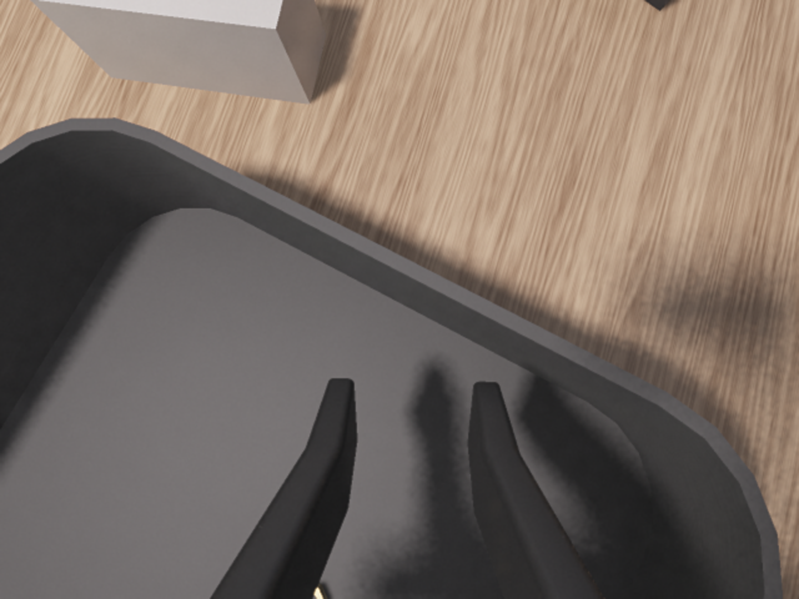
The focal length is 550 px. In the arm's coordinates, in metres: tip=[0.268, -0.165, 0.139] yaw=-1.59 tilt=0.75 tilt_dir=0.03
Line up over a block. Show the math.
Block: pixel (201, 43)
Where the gripper would land if lowered vertically: (421, 408)
Error right in the image ≈ -0.077 m
Error up in the image ≈ 0.125 m
Image right, in the arm's axes = (cos(yaw), sin(yaw)) = (cos(-1.59), sin(-1.59)) = (-0.019, -1.000)
Image up, in the arm's axes = (-sin(yaw), cos(yaw)) = (1.000, -0.019)
Move = error right × image right + error up × image up = -0.077 × (-0.019, -1.000) + 0.125 × (1.000, -0.019) = (0.126, 0.075) m
Goal = tip + move = (0.268, -0.165) + (0.126, 0.075) = (0.394, -0.090) m
Length of the move = √(0.126² + 0.075²) = 0.147 m
Already lined up (within 0.02 m)? 0.147 ≥ 0.02, so no
